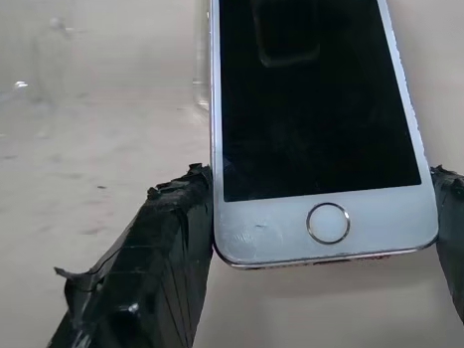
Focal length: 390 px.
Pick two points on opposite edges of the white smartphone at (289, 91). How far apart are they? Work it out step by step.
Physical size ≈ 5.4 cm
Endpoints: (212, 97), (406, 84)
Size in pixels = √((406 - 212)² + (97 - 84)²) = 194 px
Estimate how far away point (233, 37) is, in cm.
11.8
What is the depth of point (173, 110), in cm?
13.5
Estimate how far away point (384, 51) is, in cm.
11.3
